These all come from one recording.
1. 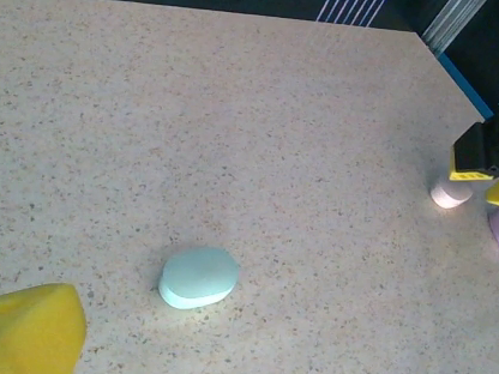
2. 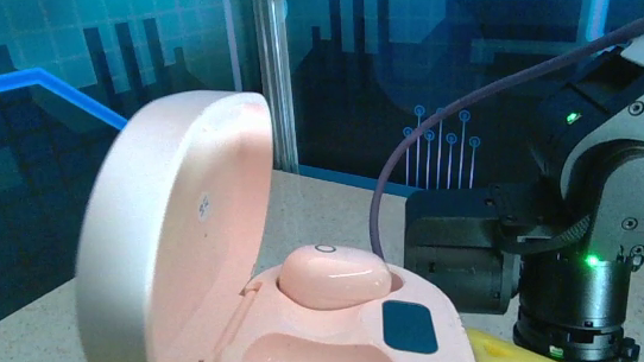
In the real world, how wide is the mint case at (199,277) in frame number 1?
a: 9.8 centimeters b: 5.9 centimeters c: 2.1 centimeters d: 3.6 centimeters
b
